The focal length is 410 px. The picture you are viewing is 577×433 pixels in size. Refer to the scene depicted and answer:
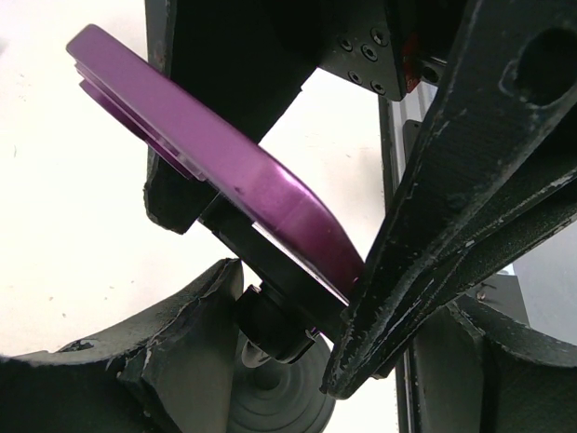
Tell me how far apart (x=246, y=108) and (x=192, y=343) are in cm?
7.1

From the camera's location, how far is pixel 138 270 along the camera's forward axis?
1.118ft

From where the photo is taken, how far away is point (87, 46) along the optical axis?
7.8 centimetres

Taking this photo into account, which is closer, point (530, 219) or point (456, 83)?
point (456, 83)

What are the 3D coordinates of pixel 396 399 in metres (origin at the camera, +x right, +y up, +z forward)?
(0.089, -0.151, 0.321)

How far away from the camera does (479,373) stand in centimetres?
7.4

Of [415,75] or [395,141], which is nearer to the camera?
[415,75]

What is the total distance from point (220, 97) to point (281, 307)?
0.064m

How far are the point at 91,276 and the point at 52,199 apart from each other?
0.080 meters

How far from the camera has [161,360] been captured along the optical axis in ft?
0.256

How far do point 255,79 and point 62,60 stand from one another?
408 millimetres

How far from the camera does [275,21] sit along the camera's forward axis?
118 mm

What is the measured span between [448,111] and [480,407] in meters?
0.057

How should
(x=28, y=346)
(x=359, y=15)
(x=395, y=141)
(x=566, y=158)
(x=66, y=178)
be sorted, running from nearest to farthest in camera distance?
(x=566, y=158) → (x=359, y=15) → (x=28, y=346) → (x=66, y=178) → (x=395, y=141)

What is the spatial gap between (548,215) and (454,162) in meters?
0.040

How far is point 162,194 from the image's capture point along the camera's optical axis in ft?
0.398

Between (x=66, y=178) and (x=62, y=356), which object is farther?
(x=66, y=178)

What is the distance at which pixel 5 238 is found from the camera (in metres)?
0.335

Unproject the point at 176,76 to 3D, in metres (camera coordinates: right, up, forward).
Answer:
(-0.028, 0.035, 0.106)

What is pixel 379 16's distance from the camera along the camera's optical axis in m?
0.095

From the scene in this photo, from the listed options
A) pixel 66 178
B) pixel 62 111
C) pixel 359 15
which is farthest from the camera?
pixel 62 111

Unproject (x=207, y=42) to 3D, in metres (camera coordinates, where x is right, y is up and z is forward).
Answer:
(-0.021, 0.045, 0.107)

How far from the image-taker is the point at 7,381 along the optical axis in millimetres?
47
